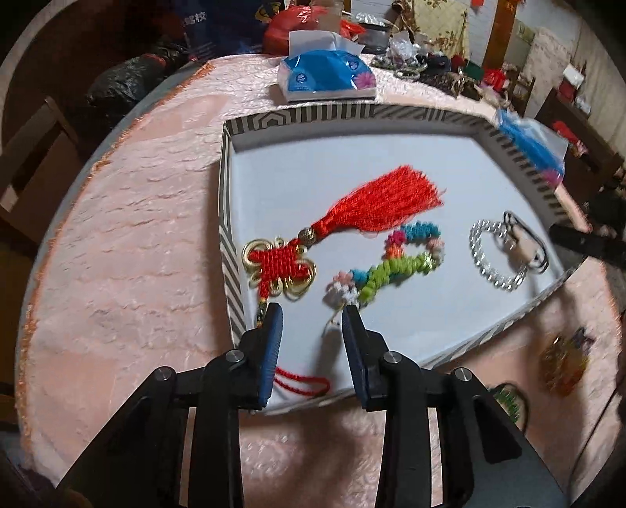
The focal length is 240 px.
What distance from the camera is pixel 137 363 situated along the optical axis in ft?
0.391

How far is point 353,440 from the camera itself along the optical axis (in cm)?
10.3

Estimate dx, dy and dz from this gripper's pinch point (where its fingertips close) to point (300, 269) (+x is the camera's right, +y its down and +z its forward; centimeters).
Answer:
(-0.6, -2.6, 2.0)

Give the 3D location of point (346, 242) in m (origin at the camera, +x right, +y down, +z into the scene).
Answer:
(0.025, -0.009, 0.164)

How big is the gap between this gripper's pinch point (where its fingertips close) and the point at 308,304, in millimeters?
13

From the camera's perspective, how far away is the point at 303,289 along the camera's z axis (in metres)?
0.145

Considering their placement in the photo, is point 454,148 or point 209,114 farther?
point 209,114

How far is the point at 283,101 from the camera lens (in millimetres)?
283

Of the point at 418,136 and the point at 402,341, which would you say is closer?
the point at 402,341

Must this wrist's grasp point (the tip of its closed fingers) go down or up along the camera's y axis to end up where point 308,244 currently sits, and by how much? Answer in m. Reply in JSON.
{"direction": "up", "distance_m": 0.043}

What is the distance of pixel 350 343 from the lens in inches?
3.82

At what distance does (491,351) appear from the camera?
0.404 feet

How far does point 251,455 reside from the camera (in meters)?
0.097

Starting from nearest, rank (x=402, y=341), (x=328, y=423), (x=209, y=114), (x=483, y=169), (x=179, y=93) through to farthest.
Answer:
1. (x=328, y=423)
2. (x=402, y=341)
3. (x=483, y=169)
4. (x=209, y=114)
5. (x=179, y=93)

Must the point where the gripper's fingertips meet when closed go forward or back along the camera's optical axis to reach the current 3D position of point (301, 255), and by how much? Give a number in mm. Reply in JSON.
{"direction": "forward", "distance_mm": 26}

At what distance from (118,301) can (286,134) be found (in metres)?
0.212

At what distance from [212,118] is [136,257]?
21.1 centimetres

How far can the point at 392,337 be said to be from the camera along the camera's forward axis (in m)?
0.131

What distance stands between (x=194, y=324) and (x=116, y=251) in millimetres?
110

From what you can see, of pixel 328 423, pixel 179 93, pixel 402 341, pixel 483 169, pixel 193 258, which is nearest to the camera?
pixel 328 423

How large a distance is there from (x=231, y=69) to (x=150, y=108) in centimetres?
19.6

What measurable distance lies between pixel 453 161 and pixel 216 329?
0.905 feet

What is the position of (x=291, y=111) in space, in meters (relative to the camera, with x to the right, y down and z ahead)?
(-0.017, -0.137, 0.199)

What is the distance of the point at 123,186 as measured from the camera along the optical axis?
7.95 inches

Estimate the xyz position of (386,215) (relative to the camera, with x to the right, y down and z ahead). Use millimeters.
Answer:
(58, -31, 173)

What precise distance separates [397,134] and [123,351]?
32.5 cm

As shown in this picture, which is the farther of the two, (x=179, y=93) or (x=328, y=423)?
(x=179, y=93)
